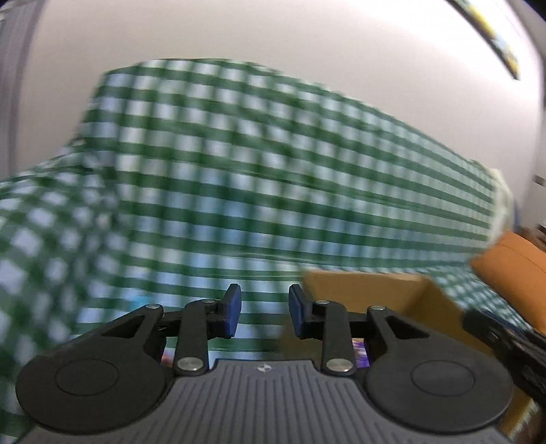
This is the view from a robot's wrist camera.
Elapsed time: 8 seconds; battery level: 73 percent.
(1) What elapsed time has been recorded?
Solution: 8 seconds.
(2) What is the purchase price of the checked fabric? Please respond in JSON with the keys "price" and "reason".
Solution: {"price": null, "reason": "The price cannot be determined from the photo."}
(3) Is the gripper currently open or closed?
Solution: The gripper is open.
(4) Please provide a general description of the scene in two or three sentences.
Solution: A black robotic gripper is in the foreground, facing a piece of furniture that appears to be draped with a green and white checked fabric. A brown, open-topped box stands behind the gripper on the right, and an orange-brown object that looks like a cushion is at the right edge. A plain, pale wall forms the background.
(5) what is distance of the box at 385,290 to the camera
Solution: 396 mm
